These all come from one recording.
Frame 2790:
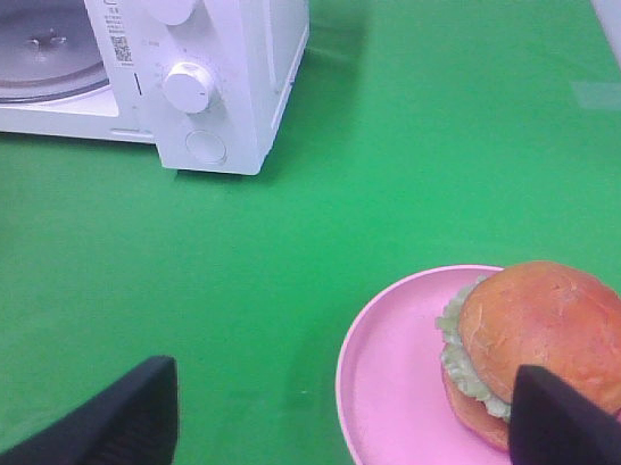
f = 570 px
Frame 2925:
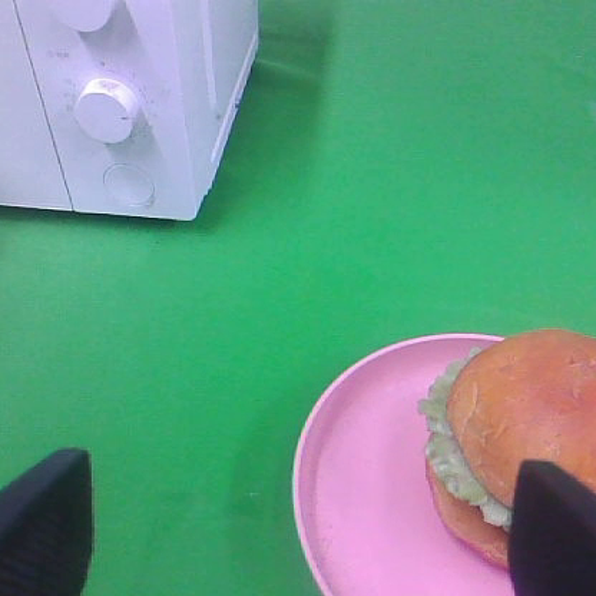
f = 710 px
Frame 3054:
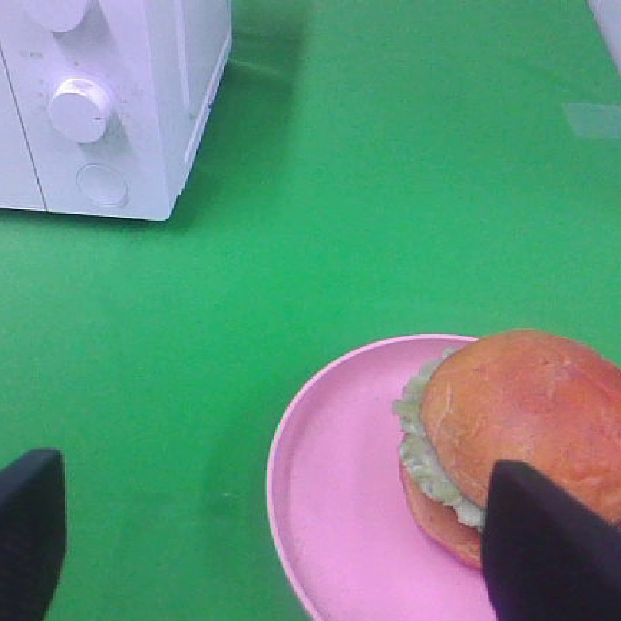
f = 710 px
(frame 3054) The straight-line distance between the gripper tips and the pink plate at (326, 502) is 0.270 m.
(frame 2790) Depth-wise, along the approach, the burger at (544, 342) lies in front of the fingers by 0.170 m.
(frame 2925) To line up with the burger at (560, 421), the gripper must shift right.
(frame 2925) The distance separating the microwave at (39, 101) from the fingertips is 0.411 m.
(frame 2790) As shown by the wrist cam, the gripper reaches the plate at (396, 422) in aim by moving down.
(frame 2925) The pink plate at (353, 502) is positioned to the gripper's right.
